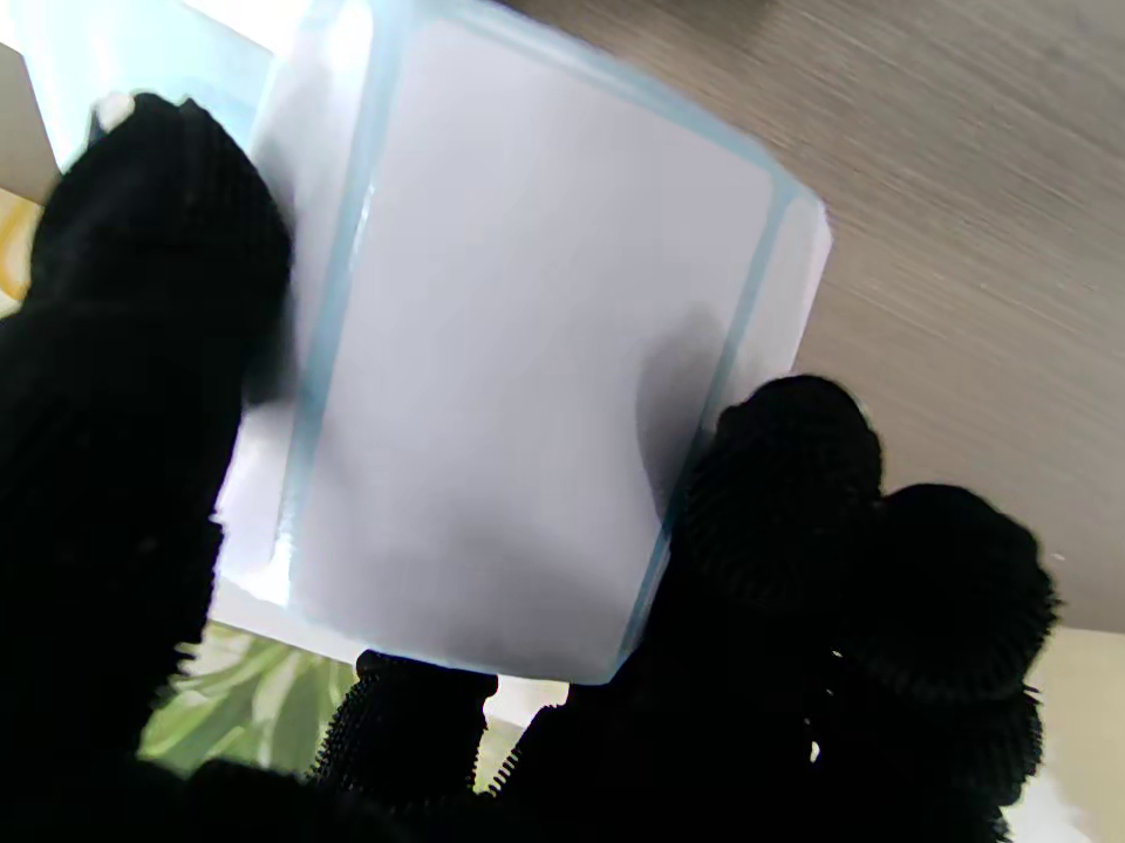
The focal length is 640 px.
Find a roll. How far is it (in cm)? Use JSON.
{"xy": [519, 386], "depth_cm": 8.4}
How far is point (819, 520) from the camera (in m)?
0.080
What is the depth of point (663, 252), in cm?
8.5
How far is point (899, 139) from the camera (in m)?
0.137
